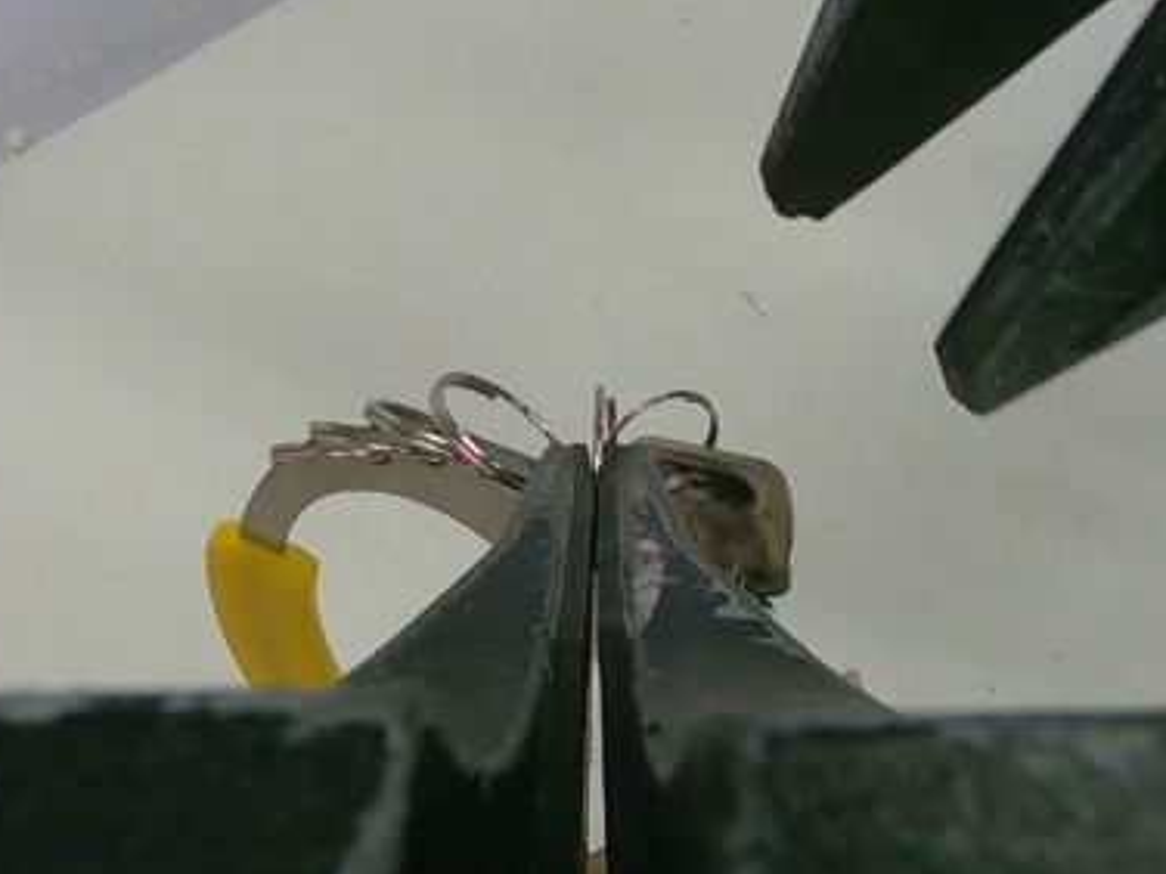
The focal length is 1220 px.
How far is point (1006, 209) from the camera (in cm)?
46.5
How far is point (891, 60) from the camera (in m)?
0.152
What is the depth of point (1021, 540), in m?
0.345
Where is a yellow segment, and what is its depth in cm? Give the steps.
Location: (265, 587)
Edges: (218, 615), (315, 596)
Size in the image = √((315 - 218)² + (615 - 596)²) = 99 px
Physical size ≈ 1.3 cm
Depth = focal length · physical size / size in the image = 1220 · 1.3 / 99 = 16.0 cm
